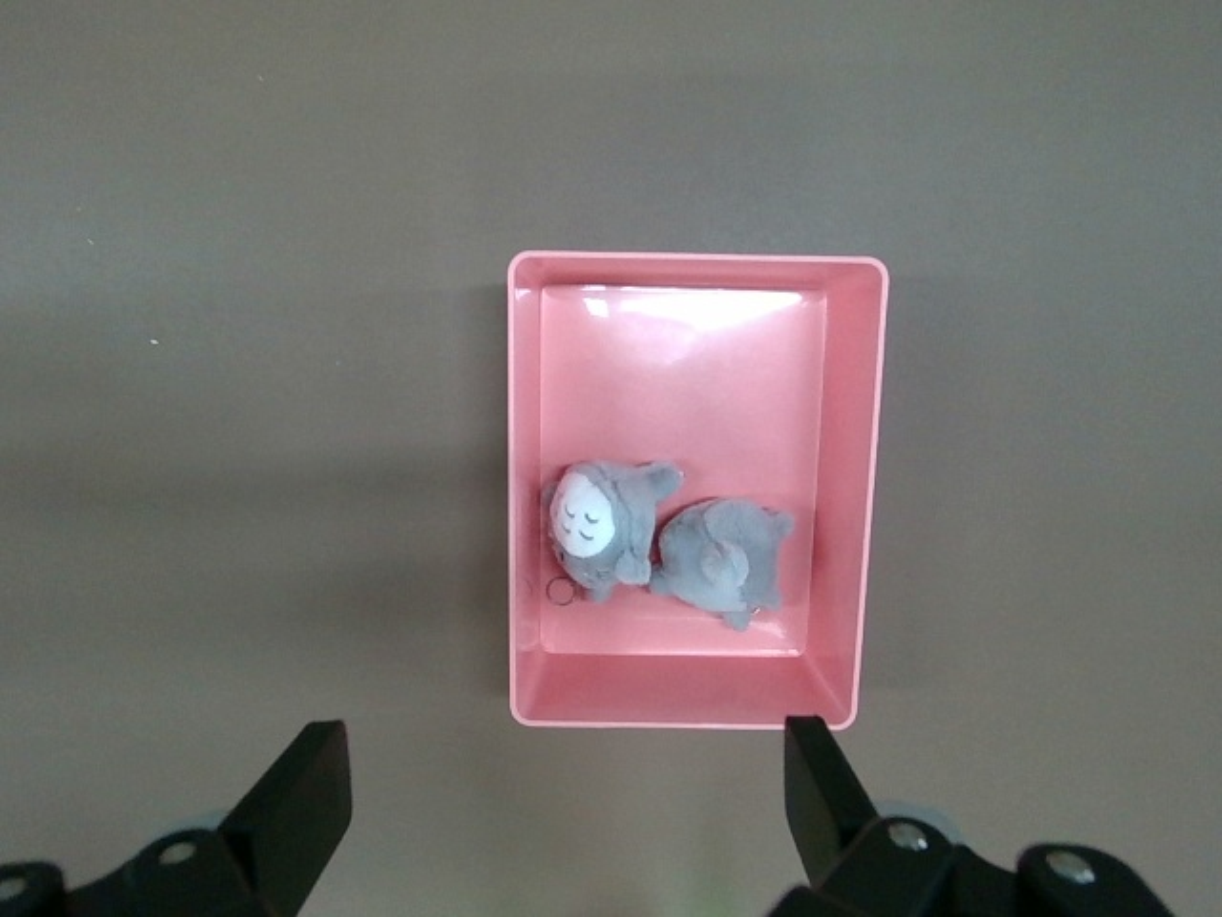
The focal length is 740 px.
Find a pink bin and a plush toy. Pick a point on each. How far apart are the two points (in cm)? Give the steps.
Pink bin: pixel (732, 367), depth ≈ 57.2 cm
Plush toy: pixel (718, 549), depth ≈ 51.1 cm
Offset across the image ≈ 13.4 cm
Depth offset = 57.2 − 51.1 = 6.1 cm
Straight-line distance = √(offset across the image² + depth offset²) = √(13.4² + 6.1²) = 14.7 cm
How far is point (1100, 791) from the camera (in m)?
0.629
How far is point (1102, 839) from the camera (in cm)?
63.6
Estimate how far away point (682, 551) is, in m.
0.539
